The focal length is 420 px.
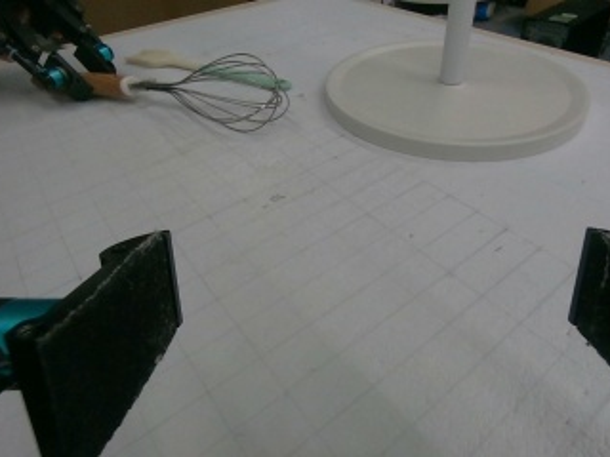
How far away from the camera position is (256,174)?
27.4 centimetres

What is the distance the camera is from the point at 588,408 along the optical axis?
5.65 inches

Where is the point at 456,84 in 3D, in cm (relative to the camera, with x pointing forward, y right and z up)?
(32.8, 12.3, 11.7)

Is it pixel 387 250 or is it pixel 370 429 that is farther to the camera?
pixel 387 250

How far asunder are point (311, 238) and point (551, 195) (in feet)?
0.472

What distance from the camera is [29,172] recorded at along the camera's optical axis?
29.8 cm

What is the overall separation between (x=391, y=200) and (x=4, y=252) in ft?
0.714

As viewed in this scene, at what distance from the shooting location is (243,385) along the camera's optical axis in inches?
6.45

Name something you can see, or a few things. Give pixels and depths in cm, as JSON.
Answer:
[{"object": "handle", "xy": [105, 84], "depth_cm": 37.3}]

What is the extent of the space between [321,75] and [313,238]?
227mm

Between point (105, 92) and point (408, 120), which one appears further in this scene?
point (105, 92)

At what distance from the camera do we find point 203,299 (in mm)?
198

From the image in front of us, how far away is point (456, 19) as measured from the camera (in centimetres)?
29.8

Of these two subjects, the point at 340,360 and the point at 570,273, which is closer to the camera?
the point at 340,360

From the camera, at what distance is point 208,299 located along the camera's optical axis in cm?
19.8

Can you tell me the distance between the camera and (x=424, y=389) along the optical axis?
155mm

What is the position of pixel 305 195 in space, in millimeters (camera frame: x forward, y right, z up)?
(253, 1, 20)

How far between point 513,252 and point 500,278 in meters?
0.021
